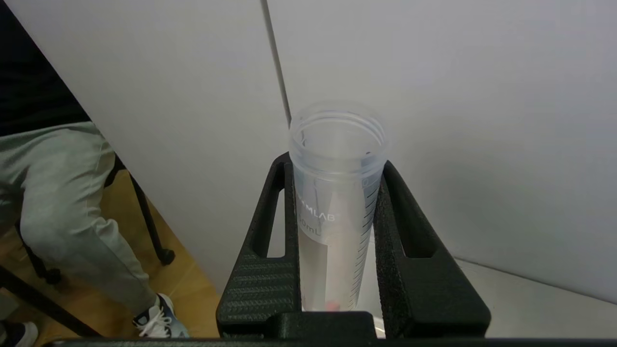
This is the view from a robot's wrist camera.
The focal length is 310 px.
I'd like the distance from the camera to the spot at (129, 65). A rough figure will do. 40cm.
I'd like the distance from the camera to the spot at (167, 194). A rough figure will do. 65cm.
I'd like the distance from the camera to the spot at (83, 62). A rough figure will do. 44cm.
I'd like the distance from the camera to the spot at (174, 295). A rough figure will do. 120cm.
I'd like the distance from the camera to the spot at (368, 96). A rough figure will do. 27cm.
